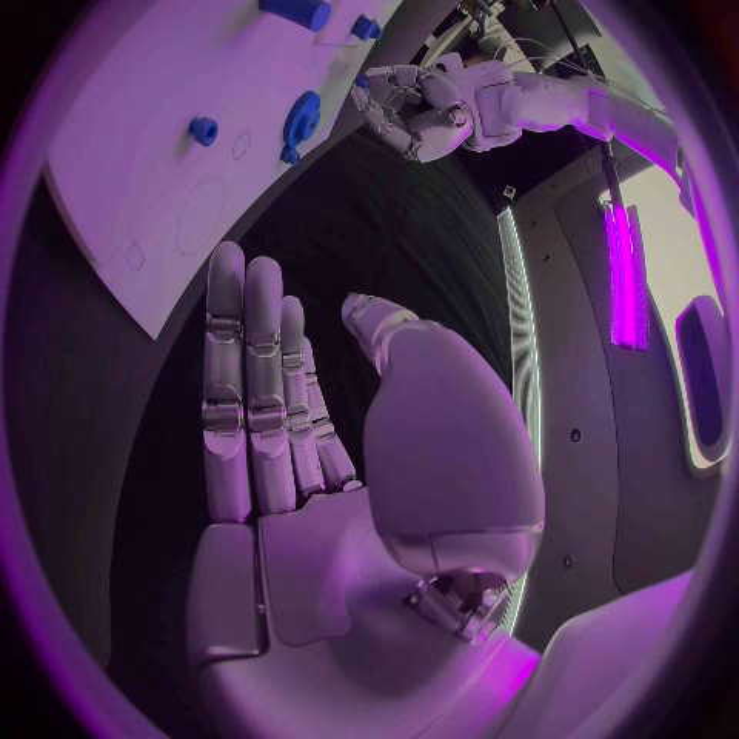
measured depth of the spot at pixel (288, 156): 19.9 cm.
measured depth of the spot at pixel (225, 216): 17.4 cm.
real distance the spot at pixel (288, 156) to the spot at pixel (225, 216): 10.2 cm.
